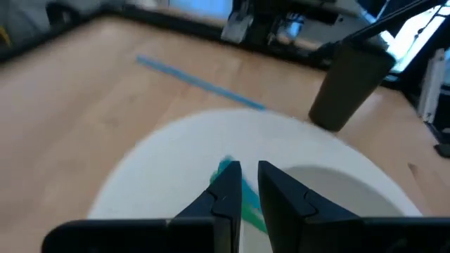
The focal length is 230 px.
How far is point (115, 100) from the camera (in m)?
0.33
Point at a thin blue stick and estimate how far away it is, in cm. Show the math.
Pixel: (158, 66)
Opposite edges: (136, 57), (264, 109)
Apparent size = √((264 − 136)² + (109 − 57)²) = 138 px
Physical size ≈ 25.8 cm
Depth = focal length × physical size ÷ apparent size = 230 × 25.8 ÷ 138 = 43.0 cm
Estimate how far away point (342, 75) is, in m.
0.31
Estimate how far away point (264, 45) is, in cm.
52.5
